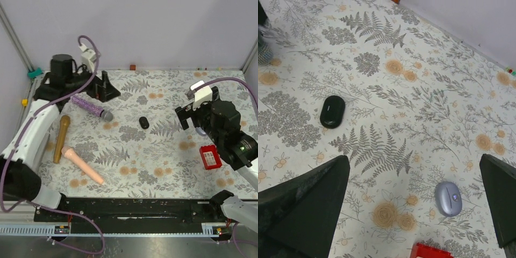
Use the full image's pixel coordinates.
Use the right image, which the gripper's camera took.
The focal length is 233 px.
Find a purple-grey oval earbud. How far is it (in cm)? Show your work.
Location: (447, 198)
Edge pixels: (443, 181), (453, 216)
Apparent size = sqrt((453 - 443)**2 + (216 - 181)**2) = 36 px
Real size ~ 6.4 cm
Distance from the camera = focal length * real size / apparent size = 233 * 6.4 / 36 = 41.4 cm
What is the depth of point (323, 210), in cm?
10.9
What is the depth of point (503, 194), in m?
0.111
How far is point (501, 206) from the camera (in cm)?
11.5
